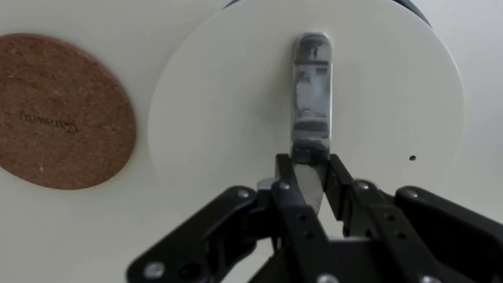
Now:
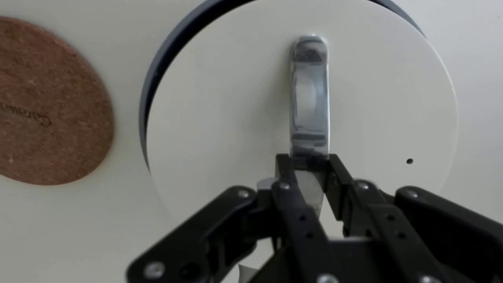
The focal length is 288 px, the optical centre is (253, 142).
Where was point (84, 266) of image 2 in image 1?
[115, 263]
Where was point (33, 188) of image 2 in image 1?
[63, 194]
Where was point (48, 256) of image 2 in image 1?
[80, 257]
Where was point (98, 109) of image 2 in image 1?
[120, 113]
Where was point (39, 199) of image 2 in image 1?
[68, 203]
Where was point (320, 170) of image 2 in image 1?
moved
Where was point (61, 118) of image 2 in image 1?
[87, 125]
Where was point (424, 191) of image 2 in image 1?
on the gripper
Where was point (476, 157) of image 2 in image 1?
[475, 126]
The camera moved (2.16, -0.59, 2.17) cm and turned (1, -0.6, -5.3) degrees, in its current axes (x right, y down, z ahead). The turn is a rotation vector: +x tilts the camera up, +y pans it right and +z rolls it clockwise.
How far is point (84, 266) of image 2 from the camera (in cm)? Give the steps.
Same point in image 1: (115, 263)
Lens distortion: small
With the camera's turn undone = (115, 263) rotated by (-1, 0.6, 5.3) degrees = (107, 255)
Shift in x = 107 - 84 = 23 px
Pixels from centre = 107 - 253 = -146 px
Depth = (focal length * move right - pixels from centre * move ahead) / shift = (288 * 2.16 - (-146) * 2.17) / 23 = (622.08 - (-316.82)) / 23 = 938.9 / 23 = 40.8 cm
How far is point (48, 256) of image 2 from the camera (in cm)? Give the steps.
Same point in image 1: (80, 257)
Lens distortion: small
With the camera's turn undone = (80, 257) rotated by (-1, 0.6, 5.3) degrees = (73, 246)
Shift in x = 73 - 48 = 25 px
Pixels from centre = 73 - 253 = -180 px
Depth = (focal length * move right - pixels from centre * move ahead) / shift = (288 * 2.16 - (-180) * 2.17) / 25 = (622.08 - (-390.6)) / 25 = 1012.68 / 25 = 40.5 cm
